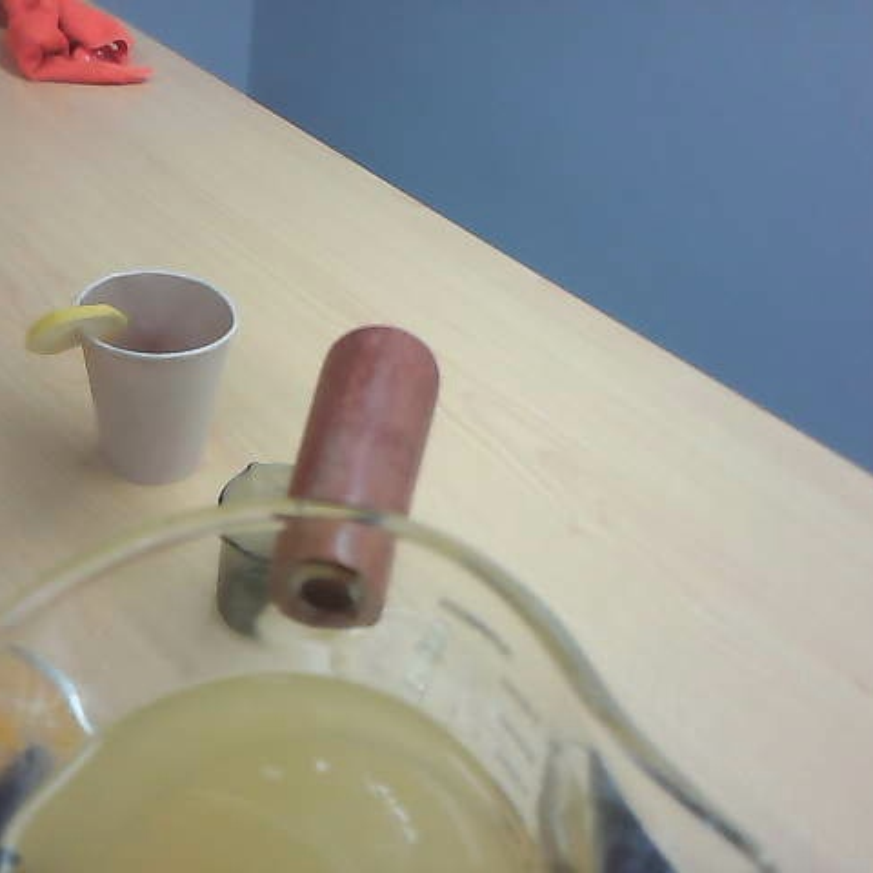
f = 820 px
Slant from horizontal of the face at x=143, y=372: 81°
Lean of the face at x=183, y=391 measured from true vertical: 8°
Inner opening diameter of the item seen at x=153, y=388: 2.7 inches
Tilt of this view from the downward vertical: 51°
